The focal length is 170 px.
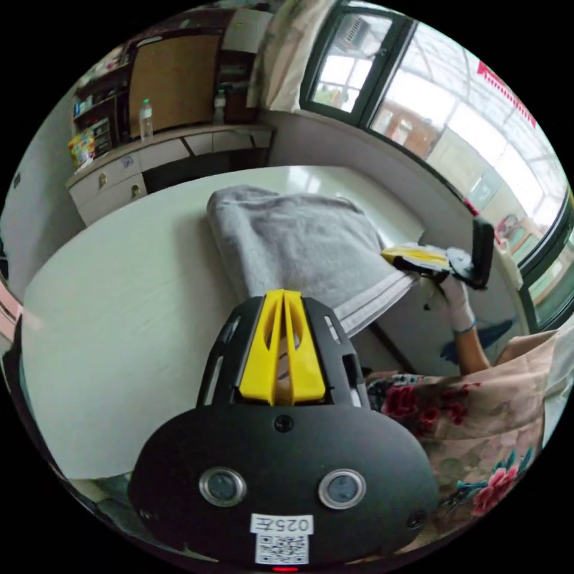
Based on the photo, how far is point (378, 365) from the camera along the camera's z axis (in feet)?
3.787

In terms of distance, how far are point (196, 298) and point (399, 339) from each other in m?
1.382

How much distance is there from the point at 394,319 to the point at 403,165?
3.194 ft

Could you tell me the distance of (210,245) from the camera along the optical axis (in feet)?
0.738

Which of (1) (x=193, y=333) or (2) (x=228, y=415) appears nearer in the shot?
(2) (x=228, y=415)

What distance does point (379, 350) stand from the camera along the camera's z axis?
3.993 ft

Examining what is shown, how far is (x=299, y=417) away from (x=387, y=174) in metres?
0.941

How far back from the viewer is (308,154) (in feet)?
2.694

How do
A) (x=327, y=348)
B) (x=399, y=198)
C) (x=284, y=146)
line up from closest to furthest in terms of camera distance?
1. (x=327, y=348)
2. (x=399, y=198)
3. (x=284, y=146)

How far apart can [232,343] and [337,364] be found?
2.04 inches

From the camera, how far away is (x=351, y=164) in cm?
69.1

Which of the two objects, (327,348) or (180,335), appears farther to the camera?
(180,335)

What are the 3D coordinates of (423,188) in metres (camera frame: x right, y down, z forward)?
(0.596, -0.465, 0.512)

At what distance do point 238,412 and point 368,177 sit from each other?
3.165 ft

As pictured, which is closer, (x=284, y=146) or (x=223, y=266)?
(x=223, y=266)

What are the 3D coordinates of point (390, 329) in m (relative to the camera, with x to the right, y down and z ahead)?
(0.777, 0.284, 1.134)

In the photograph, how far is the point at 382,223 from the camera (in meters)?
0.407

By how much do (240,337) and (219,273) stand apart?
0.149 meters

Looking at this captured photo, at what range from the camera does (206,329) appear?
169 millimetres

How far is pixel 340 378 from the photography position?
6.4cm

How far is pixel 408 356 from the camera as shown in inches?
43.42

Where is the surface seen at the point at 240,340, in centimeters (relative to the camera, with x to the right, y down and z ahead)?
(-2.5, 2.4, 8.1)

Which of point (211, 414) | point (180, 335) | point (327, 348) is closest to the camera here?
point (211, 414)
